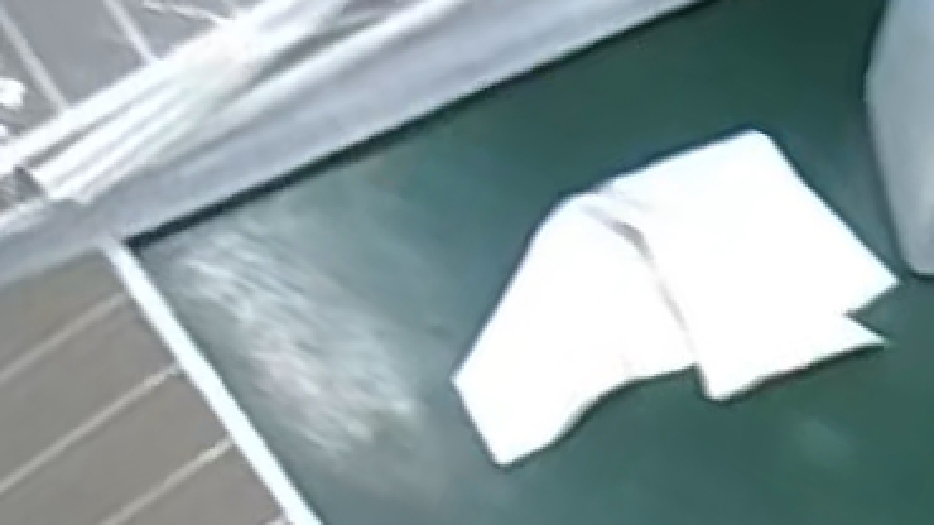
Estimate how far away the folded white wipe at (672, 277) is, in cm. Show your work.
Edges: (453, 381), (864, 243)
True span: about 9.5 cm
Span in the image = sqrt((864 - 453)^2 + (381 - 243)^2) = 434 px
Focal length: about 1830 px
Distance from the camera = focal length * true span / span in the image = 1830 * 9.5 / 434 = 40.1 cm
